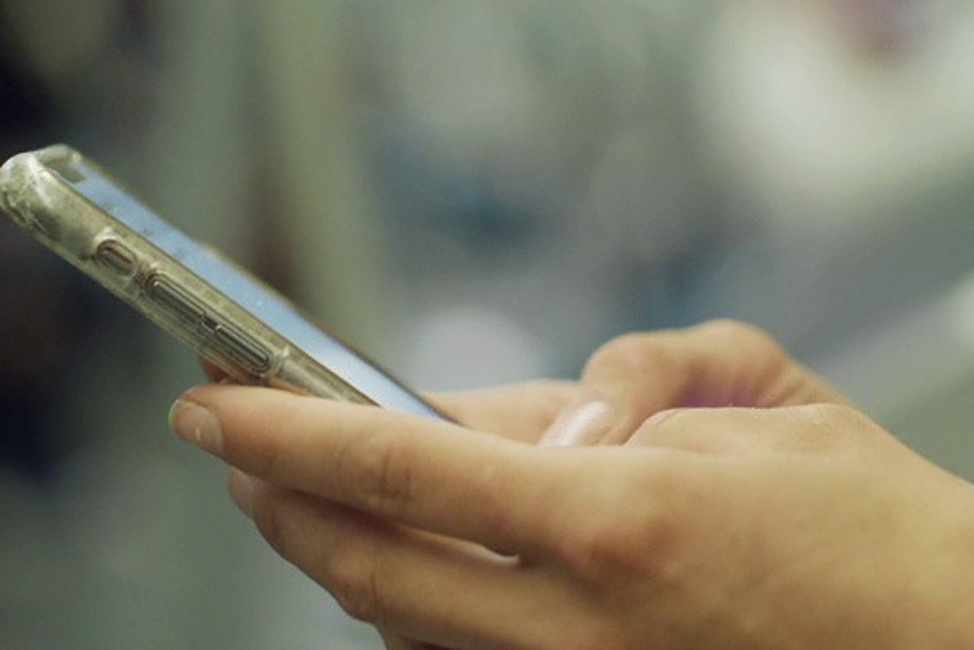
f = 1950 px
Looking at this photo, what's the depth of the smartphone seen at (187, 285)? Use a full sentence.
=> The estimated depth of the smartphone seen at (187, 285) from the camera is 36 cm.
So how far is the surface at (632, 504) from the smartphone seen at (187, 285)? Use a full sentence.
=> A string stretched from the surface at (632, 504) to the smartphone seen at (187, 285) would measure 10 cm.
Guess how far the surface at (896, 549) is from the lens. Use a full sentence.
=> The range from the camera to the surface at (896, 549) is 32 cm.
Now find how far the surface at (896, 549) is from the surface at (623, 564). Use a full sentence.
=> The real-world distance between the surface at (623, 564) and the surface at (896, 549) is approximately 5 cm.
What's the range from the camera to the surface at (632, 504)? Use a full sentence.
=> Relative to the camera, the surface at (632, 504) sits at a depth of 32 cm.
How far off is the surface at (576, 581) from whoever took this picture? Use a full sentence.
=> The camera is separated from the surface at (576, 581) by 32 cm.
